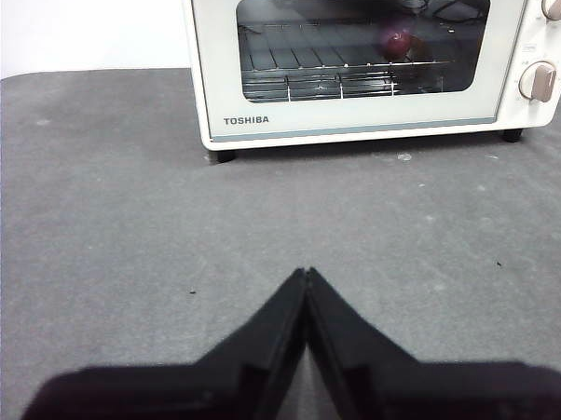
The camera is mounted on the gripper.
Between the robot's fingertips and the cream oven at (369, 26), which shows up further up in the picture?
The cream oven at (369, 26) is further up in the picture.

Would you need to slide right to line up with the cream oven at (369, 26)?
Yes.

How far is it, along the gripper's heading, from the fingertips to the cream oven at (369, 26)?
That'd be 29.2 cm.

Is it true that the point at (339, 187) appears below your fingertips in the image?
No.

